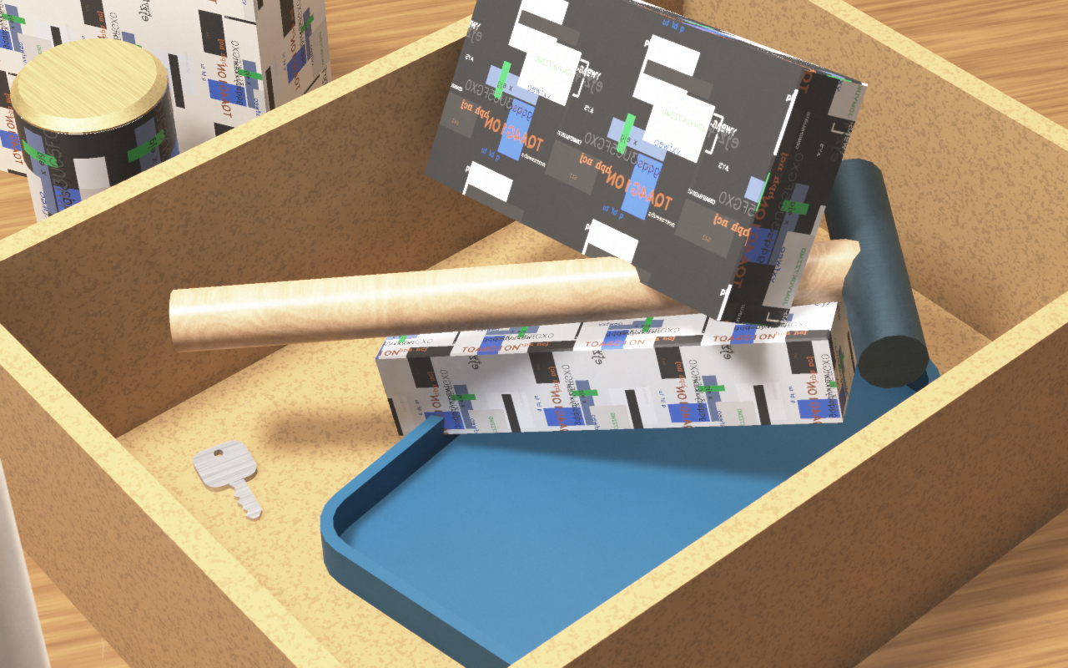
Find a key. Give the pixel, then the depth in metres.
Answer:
(229, 473), 0.890 metres

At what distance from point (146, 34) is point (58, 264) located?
15.9cm

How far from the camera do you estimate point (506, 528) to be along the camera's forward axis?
0.865m

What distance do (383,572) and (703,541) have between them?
0.550ft

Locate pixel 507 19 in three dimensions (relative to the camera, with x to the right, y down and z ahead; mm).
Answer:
(-11, -131, 893)

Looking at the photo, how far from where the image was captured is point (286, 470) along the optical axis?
0.895 metres

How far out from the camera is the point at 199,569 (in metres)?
0.701

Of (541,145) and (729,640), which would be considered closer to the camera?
(729,640)

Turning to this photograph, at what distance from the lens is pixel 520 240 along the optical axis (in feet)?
3.296

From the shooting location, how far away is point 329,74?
1.012 metres

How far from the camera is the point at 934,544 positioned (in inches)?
31.81

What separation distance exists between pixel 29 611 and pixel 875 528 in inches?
14.93

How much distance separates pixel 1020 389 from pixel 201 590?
12.09 inches

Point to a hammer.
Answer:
(575, 295)

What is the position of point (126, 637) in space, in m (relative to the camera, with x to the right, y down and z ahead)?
(-0.154, 0.115, 0.807)

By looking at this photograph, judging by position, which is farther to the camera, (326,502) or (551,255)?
(551,255)

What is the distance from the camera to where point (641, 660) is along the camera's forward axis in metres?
0.700

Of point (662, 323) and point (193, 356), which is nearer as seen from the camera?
point (662, 323)

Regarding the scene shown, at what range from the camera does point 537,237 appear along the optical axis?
1006 millimetres
